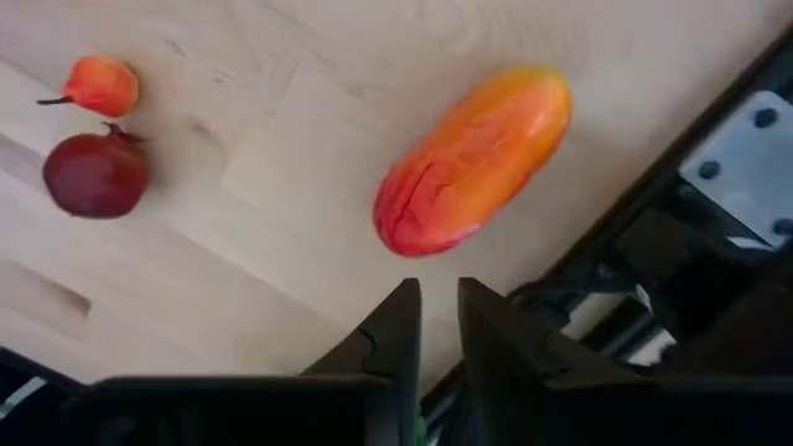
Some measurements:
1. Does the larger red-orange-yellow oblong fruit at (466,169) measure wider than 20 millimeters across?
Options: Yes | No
Yes
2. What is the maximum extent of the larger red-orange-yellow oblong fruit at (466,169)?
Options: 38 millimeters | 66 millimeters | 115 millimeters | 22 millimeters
115 millimeters
